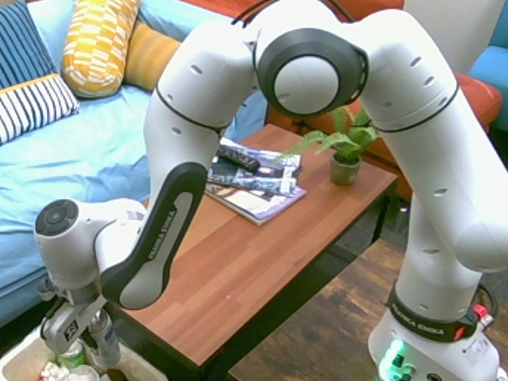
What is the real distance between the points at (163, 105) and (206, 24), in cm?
11.5
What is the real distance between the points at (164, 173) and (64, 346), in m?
0.384
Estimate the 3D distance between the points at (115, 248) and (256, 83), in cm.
30.8
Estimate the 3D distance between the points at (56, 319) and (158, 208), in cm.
29.6
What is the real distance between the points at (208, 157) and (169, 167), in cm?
5.7
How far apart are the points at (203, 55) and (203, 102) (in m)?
0.059
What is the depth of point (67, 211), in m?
0.865
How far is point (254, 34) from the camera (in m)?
0.728
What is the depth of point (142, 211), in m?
0.920
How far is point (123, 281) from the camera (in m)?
0.829
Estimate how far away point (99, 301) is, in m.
1.028
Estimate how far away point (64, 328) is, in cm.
95.9
